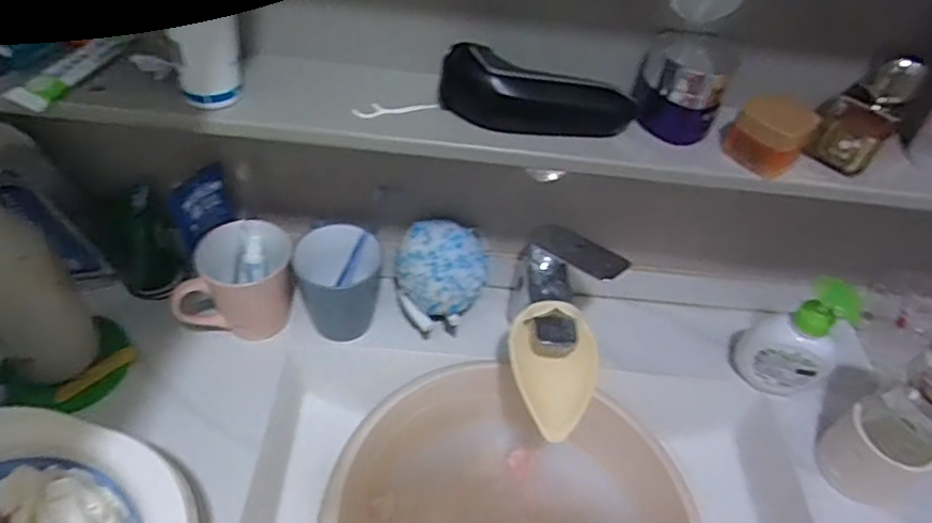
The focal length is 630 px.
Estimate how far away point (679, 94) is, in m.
0.485
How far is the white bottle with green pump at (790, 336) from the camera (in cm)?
65.5
